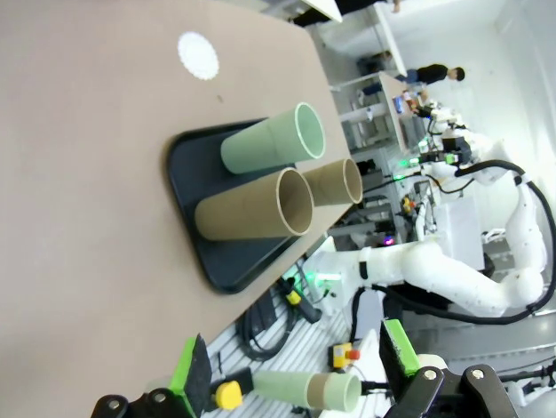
Pixel (318,375) or the tray at (229,263), which one's closer?
A) the tray at (229,263)
B) pixel (318,375)
=> A
how far is the tray at (229,263) from pixel (193,219) in real life
A) 10.0 cm
B) 5.1 cm
=> A
What is the distance between the camera and pixel (250,240)?
A) 56.5 cm
B) 29.3 cm
=> A
Assess if pixel (374,373) is at a larger distance from the camera than pixel (482,312).
A) No
B) Yes
=> B
Checking: how far is pixel (149,206) from my camera right now?
A) 40.8 cm
B) 64.4 cm
C) 25.9 cm
D) 16.4 cm
=> A
Distance of pixel (438,312) relative to pixel (149,206)?
A) 175.0 cm
B) 76.9 cm
C) 51.0 cm
D) 116.0 cm
=> B
Looking at this photo, what's the depth of pixel (193,219)?
A) 72.7 cm
B) 46.4 cm
=> B
